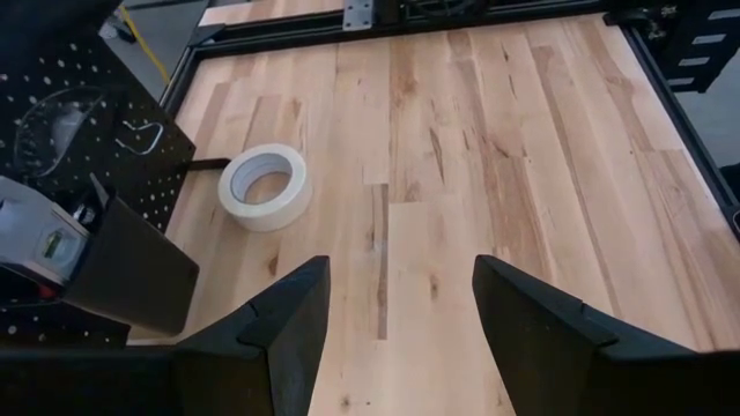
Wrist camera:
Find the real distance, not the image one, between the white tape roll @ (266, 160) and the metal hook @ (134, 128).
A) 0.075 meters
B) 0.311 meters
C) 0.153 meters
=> C
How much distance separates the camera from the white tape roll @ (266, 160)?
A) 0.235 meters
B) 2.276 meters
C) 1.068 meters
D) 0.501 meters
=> D
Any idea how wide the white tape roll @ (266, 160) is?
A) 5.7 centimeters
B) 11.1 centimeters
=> B
